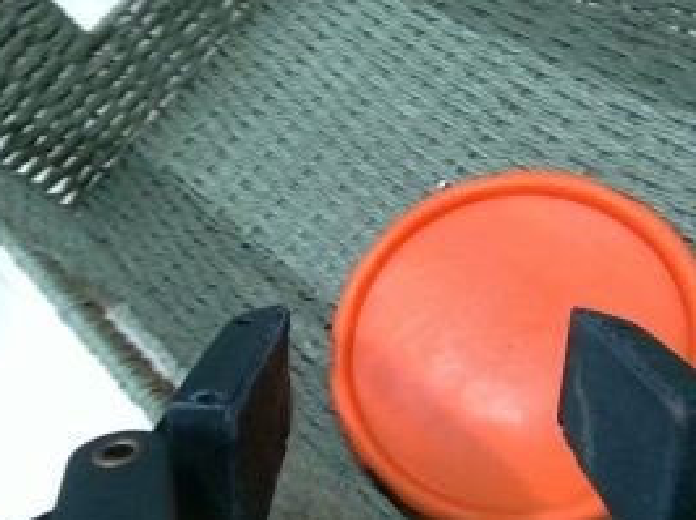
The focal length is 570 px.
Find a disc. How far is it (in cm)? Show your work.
Location: (524, 343)
Edges: (398, 494), (635, 202)
Span in the image = sqrt((635 - 398)**2 + (494 - 202)**2) = 376 px
Actual span ~ 14.7 cm
Distance = focal length * actual span / span in the image = 570 * 14.7 / 376 = 22.3 cm
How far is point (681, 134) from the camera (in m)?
0.250
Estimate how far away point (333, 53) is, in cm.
32.9
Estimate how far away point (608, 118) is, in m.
0.264
